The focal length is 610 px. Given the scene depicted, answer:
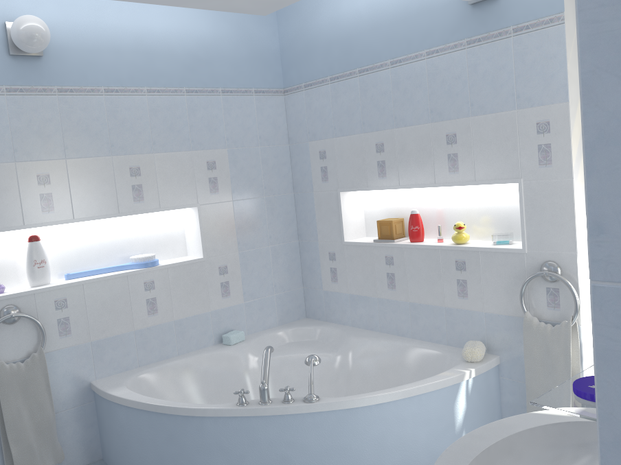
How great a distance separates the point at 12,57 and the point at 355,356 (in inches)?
96.8

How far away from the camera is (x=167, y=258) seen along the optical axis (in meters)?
3.82

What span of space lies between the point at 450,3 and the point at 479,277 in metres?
1.39

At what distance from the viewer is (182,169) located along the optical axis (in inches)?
144

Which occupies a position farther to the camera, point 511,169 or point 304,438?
point 511,169

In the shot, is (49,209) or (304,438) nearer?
(304,438)

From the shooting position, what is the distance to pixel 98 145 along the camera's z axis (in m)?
3.33

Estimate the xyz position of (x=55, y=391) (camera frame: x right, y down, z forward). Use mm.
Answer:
(-1349, 841, 3205)

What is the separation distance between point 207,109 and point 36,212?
121 cm

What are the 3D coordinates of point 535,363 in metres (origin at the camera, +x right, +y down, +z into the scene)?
(1.06, 0.62, 2.89)

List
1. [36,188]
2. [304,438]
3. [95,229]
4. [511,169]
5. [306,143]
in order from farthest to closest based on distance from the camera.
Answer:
[306,143], [95,229], [36,188], [511,169], [304,438]

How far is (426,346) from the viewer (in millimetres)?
3401

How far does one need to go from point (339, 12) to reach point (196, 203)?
4.73 feet

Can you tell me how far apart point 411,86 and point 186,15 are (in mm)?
1442

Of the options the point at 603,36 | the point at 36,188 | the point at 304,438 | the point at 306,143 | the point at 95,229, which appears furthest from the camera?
the point at 306,143

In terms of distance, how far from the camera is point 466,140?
3090 millimetres

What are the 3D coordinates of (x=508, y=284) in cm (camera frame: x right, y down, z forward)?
(98, 26, 302)

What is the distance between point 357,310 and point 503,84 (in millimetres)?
1676

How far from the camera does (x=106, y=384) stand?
3.25 m

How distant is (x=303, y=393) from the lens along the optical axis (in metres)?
3.70

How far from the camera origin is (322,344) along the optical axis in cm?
392

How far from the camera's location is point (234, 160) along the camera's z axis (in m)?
3.90
